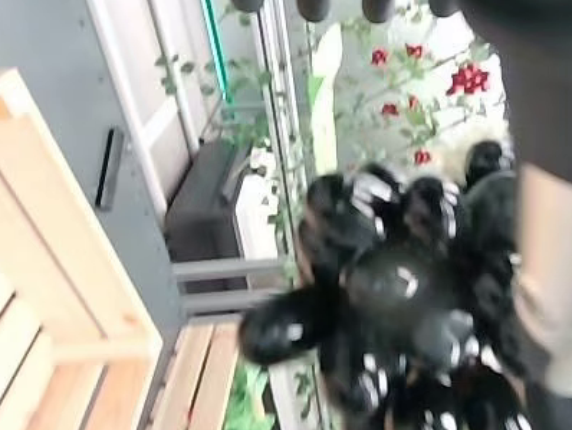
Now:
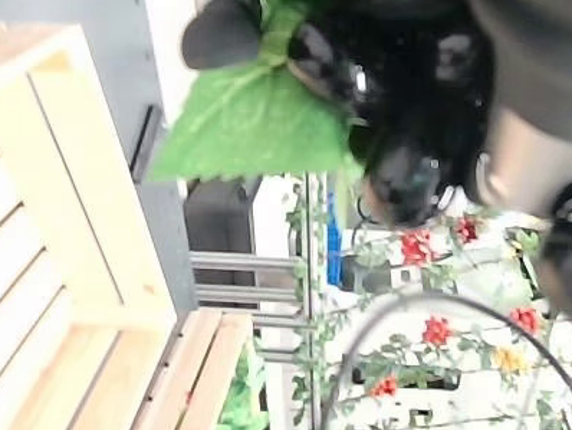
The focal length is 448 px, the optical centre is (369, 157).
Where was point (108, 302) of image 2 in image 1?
[89, 338]
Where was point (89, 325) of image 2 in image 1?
[73, 363]
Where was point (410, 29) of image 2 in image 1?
moved
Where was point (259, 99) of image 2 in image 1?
moved
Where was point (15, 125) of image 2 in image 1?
out of view
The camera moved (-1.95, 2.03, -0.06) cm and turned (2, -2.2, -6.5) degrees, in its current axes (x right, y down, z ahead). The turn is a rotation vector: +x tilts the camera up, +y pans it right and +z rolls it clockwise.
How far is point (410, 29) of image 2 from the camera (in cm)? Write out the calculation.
Same point in image 1: it moved, so can't triangulate
Estimated depth ≈ 9.7 cm
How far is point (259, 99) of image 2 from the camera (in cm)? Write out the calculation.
Same point in image 1: it moved, so can't triangulate
Estimated depth ≈ 13.4 cm
